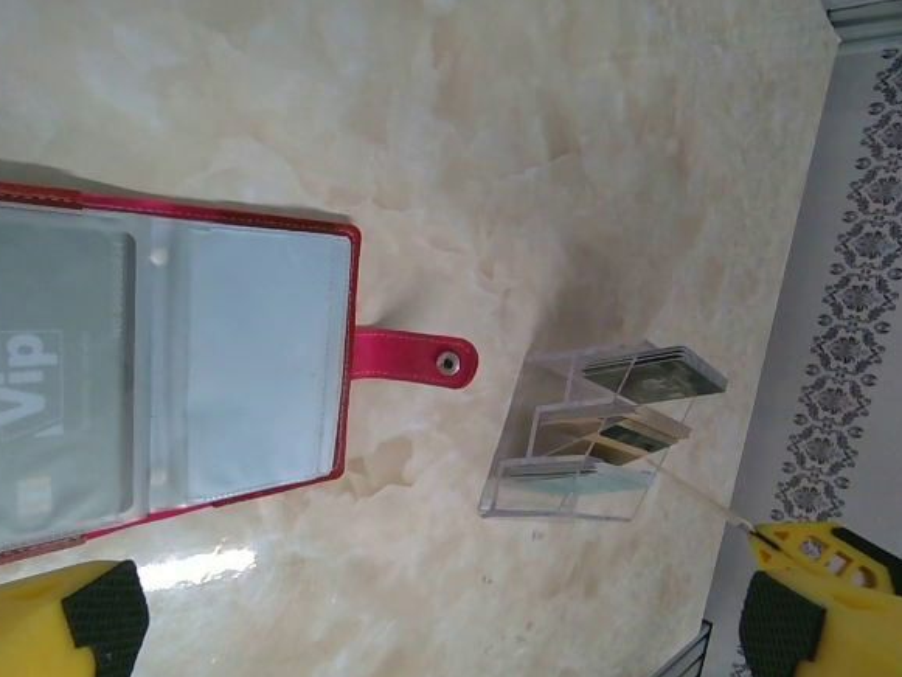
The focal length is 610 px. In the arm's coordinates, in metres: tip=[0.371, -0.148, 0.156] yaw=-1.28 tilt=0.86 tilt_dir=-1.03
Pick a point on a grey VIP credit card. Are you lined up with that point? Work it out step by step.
Grey VIP credit card: pixel (42, 281)
Where the gripper would land if lowered straight down: (107, 410)
Error right in the picture: about -0.011 m
Error up in the picture: about 0.039 m
Picture right, in the arm's axes = (cos(yaw), sin(yaw)) = (cos(-1.28), sin(-1.28)) = (0.287, -0.958)
Picture up, in the arm's axes = (-sin(yaw), cos(yaw)) = (0.958, 0.287)
Move = error right * picture right + error up * picture up = -0.011 * (0.287, -0.958) + 0.039 * (0.958, 0.287) = (0.034, 0.022) m
Goal = tip + move = (0.371, -0.148) + (0.034, 0.022) = (0.405, -0.126) m
Length of the move = sqrt(0.034^2 + 0.022^2) = 0.040 m
Lined up (within 0.02 m)? 0.040 >= 0.02, so no
